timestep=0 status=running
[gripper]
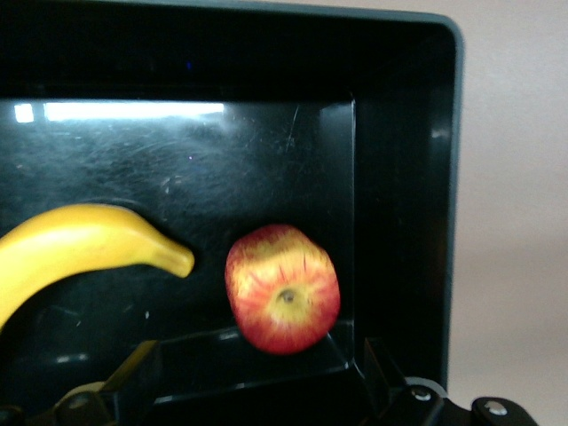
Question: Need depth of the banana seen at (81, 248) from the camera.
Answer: 18.8 centimetres

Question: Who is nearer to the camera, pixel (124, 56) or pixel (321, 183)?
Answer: Pixel (124, 56)

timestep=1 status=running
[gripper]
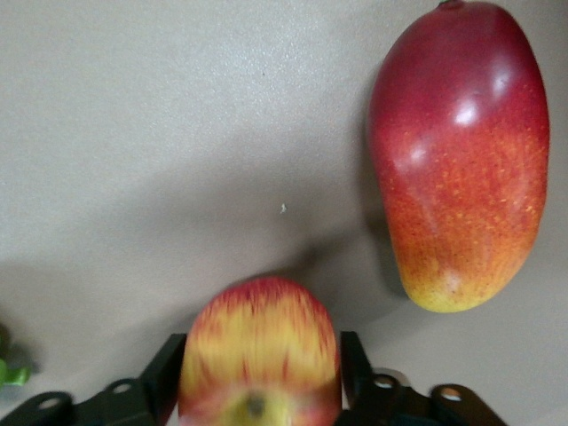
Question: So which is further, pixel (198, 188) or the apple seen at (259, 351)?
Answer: Pixel (198, 188)

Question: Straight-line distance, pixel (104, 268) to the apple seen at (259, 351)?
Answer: 9.2 centimetres

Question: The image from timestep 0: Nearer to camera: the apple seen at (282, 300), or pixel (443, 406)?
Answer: Pixel (443, 406)

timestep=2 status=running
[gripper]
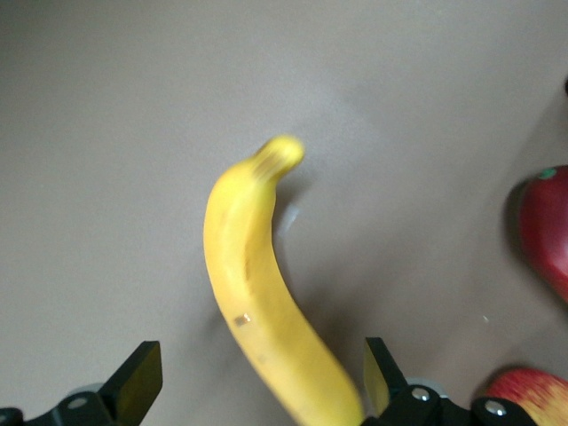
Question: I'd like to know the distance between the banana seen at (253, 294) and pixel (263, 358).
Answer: 3.5 centimetres

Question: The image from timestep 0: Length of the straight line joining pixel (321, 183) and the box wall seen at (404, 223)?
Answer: 7.2 centimetres

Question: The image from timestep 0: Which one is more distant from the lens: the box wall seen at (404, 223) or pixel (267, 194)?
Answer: Pixel (267, 194)

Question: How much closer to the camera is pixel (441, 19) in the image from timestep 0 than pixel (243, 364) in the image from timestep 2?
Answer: 9.5 centimetres

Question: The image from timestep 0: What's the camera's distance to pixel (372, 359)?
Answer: 13.3 centimetres

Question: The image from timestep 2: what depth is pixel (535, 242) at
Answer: 20.8 centimetres

